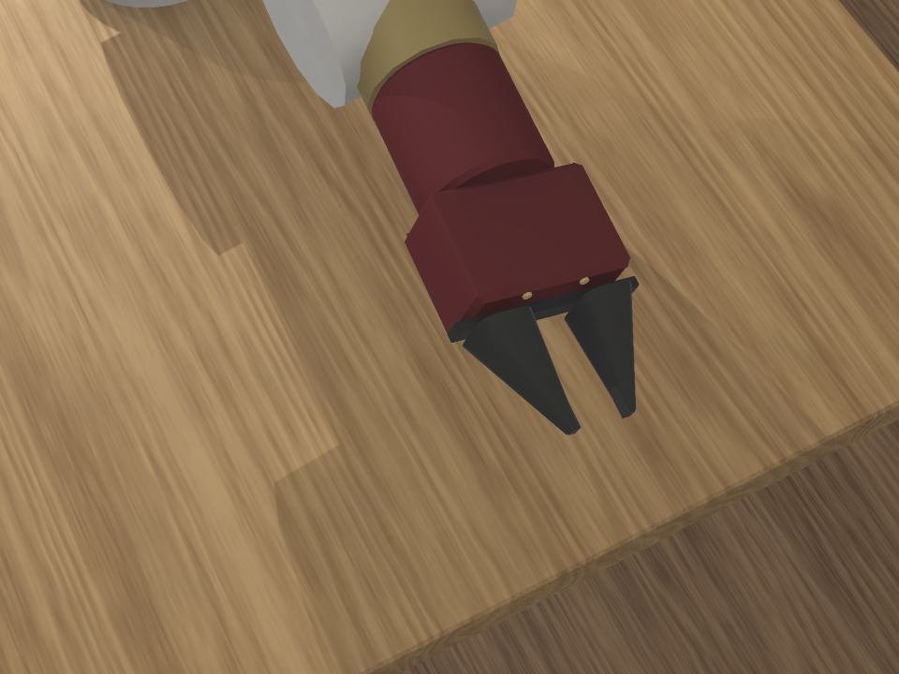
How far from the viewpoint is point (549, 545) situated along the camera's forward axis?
861 millimetres

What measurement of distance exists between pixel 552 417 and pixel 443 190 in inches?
4.96

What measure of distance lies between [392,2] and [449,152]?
0.089m

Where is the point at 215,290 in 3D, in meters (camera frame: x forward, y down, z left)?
(0.945, -0.028, 0.141)

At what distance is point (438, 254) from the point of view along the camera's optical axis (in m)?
0.769

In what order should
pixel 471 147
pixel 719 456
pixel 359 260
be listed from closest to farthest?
pixel 471 147 < pixel 719 456 < pixel 359 260

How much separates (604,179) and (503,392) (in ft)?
0.533

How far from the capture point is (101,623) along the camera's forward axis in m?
0.846

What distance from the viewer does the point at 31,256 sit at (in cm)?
96.1

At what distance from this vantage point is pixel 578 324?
787 mm

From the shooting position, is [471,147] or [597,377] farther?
[597,377]

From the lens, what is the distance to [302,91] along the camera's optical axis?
3.333 feet

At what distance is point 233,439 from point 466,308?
0.676 feet

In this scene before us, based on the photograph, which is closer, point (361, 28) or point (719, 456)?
point (361, 28)

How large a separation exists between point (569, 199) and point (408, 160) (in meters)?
0.084

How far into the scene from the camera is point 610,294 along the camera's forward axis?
2.551ft

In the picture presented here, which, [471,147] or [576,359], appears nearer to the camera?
[471,147]

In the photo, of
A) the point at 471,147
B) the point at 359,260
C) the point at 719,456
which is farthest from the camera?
the point at 359,260

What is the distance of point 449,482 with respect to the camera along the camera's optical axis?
34.65 inches

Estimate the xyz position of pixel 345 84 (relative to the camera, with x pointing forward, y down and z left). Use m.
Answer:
(0.815, -0.132, 0.055)

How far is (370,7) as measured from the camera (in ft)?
2.622

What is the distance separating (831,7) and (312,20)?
1.316 feet

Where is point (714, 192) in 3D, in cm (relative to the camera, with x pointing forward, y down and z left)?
(96.9, -9.0, -16.4)
